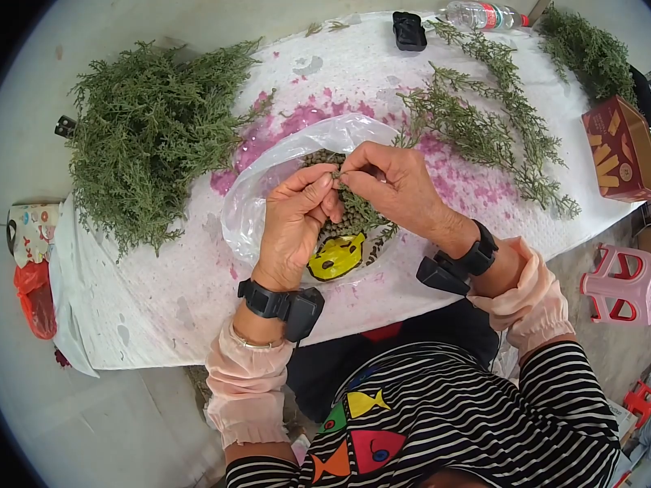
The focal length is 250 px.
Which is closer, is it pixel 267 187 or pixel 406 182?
pixel 406 182

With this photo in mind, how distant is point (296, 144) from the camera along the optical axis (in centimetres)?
24.8

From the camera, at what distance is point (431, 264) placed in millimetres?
258

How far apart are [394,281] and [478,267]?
0.111 metres

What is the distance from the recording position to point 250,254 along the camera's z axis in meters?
0.301

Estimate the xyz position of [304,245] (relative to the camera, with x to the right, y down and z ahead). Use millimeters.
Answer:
(-23, 2, 273)

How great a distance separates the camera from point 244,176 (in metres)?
0.244

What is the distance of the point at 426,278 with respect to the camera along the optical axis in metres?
0.258

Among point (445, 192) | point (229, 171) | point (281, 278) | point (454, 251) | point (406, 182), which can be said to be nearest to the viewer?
point (406, 182)

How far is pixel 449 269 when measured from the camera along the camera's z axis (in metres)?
0.254

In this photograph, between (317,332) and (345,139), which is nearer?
(345,139)

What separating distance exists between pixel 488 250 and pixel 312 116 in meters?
0.291

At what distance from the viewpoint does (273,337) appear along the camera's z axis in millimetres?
286

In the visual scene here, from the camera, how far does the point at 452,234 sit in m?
0.219

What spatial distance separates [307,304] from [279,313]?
4.5cm

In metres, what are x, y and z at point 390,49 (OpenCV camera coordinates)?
(0.099, -0.331, 0.317)

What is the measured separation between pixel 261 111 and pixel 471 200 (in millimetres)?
331

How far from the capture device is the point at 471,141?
270mm

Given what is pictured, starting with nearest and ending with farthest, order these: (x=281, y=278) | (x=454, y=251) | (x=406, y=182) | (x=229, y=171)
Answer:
(x=406, y=182) → (x=454, y=251) → (x=281, y=278) → (x=229, y=171)

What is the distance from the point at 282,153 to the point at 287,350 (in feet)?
0.782

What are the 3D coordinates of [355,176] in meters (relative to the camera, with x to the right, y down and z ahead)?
(0.028, -0.065, 0.232)

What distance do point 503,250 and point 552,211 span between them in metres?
0.167

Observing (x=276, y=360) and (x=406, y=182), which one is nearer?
(x=406, y=182)
